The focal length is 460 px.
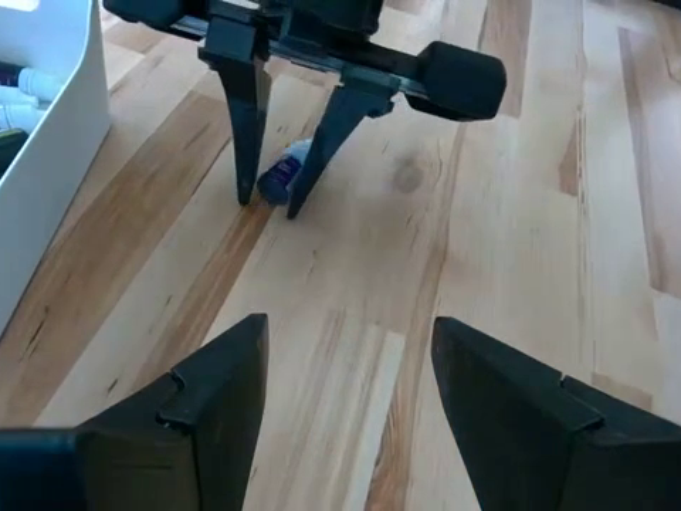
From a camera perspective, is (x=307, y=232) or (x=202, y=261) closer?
(x=202, y=261)

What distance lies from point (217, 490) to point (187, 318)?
0.155 m

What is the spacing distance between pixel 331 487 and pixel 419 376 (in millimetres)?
65

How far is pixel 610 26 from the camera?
0.495 meters

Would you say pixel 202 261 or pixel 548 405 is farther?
pixel 202 261

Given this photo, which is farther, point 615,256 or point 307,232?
point 615,256

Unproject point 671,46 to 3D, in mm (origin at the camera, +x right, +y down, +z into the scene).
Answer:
(344, -218, 494)

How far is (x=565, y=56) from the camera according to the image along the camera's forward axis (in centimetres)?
43.5

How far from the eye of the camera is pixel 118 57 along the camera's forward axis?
1.013 ft

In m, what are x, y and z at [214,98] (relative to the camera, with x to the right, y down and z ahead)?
(-0.084, -0.105, 0.304)

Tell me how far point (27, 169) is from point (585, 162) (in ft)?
1.147

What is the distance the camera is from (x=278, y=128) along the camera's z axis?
0.982 ft

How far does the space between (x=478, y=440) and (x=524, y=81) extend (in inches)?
14.95

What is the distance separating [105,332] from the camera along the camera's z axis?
19.9 cm

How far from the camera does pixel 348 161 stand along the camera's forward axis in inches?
11.60

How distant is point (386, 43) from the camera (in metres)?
0.386

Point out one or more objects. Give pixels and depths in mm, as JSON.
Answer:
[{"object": "small purple bottle", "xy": [284, 173], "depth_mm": 252}]

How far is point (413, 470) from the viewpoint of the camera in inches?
7.63
